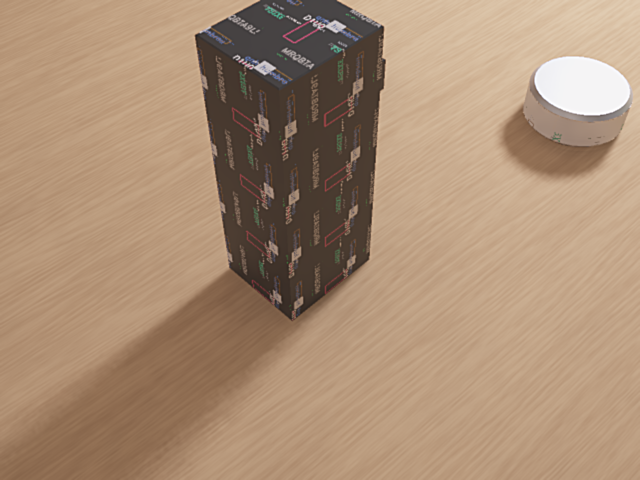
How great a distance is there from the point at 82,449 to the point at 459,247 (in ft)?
0.975

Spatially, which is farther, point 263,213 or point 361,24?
point 263,213

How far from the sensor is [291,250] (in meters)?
0.488

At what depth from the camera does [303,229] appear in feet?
1.589

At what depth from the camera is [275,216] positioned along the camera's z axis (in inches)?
18.58

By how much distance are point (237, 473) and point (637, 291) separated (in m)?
0.306

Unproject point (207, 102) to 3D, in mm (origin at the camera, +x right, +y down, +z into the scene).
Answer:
(-65, -80, 455)

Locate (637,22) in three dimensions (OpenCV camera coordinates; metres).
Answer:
(0.313, -0.214, 0.775)

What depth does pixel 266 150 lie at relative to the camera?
43.5 cm

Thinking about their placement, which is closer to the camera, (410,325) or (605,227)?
(410,325)

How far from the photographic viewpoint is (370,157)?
1.625ft

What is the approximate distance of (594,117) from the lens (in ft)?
2.070

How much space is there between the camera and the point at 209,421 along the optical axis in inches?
19.43

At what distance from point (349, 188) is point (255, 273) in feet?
0.315

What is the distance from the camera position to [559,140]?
0.653 m

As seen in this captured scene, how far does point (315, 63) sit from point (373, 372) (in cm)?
21.3

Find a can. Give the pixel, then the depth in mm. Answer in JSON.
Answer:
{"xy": [577, 101], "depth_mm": 641}

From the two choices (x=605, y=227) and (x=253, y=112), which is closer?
(x=253, y=112)
